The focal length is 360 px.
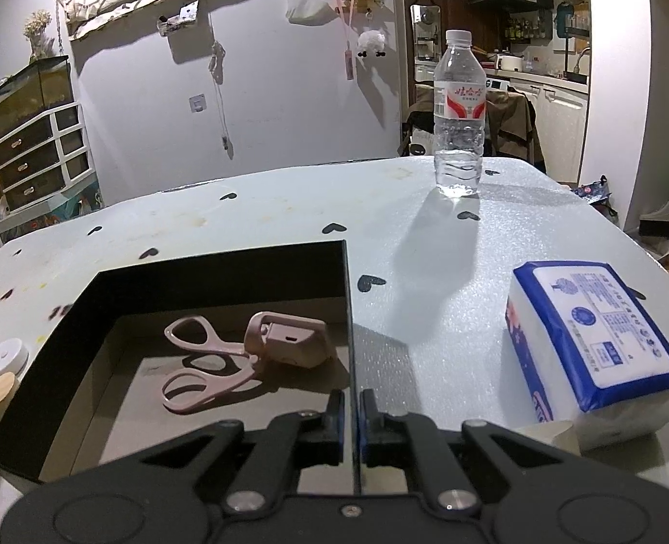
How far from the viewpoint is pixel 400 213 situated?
1.362 ft

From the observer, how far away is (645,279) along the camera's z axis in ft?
0.869

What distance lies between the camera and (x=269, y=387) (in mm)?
214

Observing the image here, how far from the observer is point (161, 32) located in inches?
33.80

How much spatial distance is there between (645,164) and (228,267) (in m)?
1.659

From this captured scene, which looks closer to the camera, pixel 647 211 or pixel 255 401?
pixel 255 401

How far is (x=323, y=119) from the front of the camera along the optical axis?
3.579ft

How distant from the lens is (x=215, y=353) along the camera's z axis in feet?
0.734

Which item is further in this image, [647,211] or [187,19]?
[647,211]

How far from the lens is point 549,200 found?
42.6 cm

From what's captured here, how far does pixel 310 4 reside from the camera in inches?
34.54

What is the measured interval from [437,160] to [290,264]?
30.6 cm

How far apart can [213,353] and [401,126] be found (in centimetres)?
106.7

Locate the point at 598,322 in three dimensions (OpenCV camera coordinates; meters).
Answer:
(0.143, 0.024, 0.156)

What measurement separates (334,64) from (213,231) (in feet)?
2.734

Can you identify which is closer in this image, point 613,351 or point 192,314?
point 613,351

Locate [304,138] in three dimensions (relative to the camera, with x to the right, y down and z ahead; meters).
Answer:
(-0.101, -0.436, 1.124)

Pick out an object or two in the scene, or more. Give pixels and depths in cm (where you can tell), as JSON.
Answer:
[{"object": "white disc", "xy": [9, 354]}, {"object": "black box", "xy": [221, 282], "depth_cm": 24.1}, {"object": "tabletop", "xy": [420, 272], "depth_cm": 30.9}, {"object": "bottle", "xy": [458, 117], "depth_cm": 39.2}]
